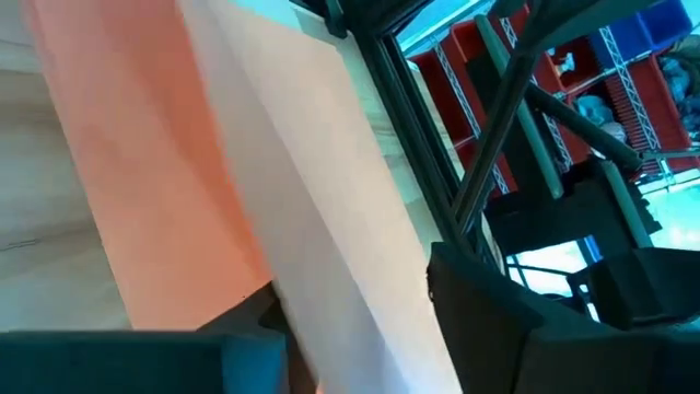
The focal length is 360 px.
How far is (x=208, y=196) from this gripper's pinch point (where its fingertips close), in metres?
0.08

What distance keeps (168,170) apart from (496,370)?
13.2 centimetres

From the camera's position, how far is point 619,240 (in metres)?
0.64

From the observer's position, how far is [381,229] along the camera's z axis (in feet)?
0.85

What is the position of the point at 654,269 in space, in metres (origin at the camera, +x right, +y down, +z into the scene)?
(0.244, 0.057, 0.279)

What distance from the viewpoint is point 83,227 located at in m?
0.11

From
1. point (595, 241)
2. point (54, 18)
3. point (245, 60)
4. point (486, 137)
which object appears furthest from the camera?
point (595, 241)

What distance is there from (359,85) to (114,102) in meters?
0.23

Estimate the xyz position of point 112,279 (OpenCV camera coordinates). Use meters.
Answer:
(-0.076, 0.026, 0.112)

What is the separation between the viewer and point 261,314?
62mm

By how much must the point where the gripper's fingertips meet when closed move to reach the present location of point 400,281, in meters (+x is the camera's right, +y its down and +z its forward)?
(0.027, 0.041, 0.143)

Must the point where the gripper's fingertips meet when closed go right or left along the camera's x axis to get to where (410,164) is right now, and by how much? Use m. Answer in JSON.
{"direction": "right", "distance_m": 0.052}

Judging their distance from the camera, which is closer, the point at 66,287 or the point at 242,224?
the point at 66,287

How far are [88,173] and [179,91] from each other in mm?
57

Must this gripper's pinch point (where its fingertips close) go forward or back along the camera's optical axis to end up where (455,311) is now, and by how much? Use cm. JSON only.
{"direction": "back", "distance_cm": 2.4}

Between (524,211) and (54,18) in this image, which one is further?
(524,211)

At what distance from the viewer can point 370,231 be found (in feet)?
0.80

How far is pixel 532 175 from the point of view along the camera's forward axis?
0.67 meters

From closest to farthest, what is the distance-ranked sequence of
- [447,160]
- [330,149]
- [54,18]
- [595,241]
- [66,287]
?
[66,287] < [54,18] < [330,149] < [447,160] < [595,241]

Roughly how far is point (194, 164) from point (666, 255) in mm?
352

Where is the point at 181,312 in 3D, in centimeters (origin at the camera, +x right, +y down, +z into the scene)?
(-6.0, 4.1, 12.5)

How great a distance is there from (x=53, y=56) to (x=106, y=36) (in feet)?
0.08

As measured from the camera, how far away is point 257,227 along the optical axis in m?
0.17

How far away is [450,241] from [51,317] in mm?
309

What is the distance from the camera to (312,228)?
19.5 centimetres

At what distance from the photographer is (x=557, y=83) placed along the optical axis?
168.2 centimetres
